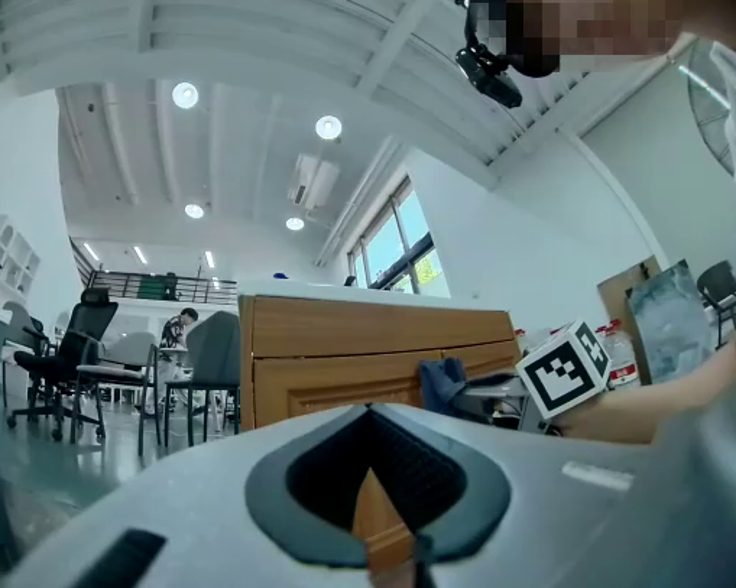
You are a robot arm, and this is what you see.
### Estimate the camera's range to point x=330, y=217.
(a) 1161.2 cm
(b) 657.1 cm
(b) 657.1 cm

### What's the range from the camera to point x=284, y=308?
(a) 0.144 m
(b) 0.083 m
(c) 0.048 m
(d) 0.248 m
(d) 0.248 m

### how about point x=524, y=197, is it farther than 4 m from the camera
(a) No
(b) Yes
(a) No

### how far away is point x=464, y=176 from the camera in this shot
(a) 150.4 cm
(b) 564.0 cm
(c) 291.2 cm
(c) 291.2 cm

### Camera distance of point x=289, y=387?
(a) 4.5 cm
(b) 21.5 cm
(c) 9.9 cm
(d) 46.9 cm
(b) 21.5 cm

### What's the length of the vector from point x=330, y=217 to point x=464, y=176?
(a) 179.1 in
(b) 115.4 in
(a) 179.1 in

